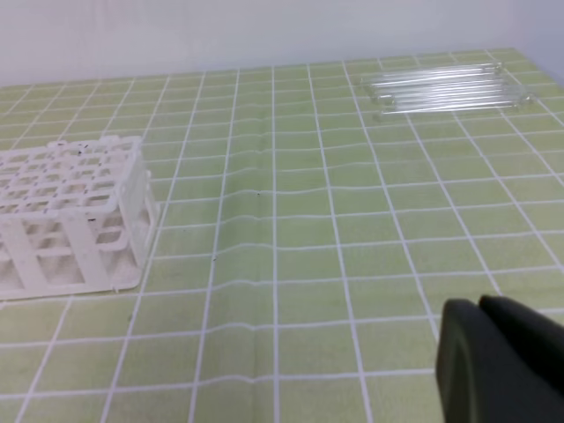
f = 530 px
How far from the camera would you say the spot at pixel <495, 112> is?
Approximately 0.564 meters
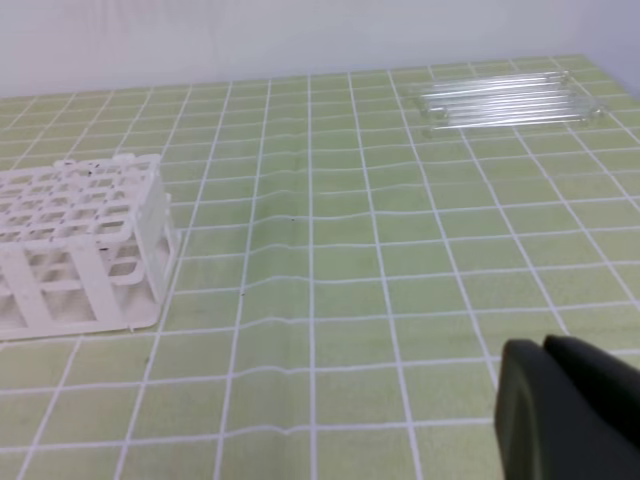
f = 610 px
How far from the camera would you say the spot at pixel <359, 114> is?
Approximately 0.627 meters
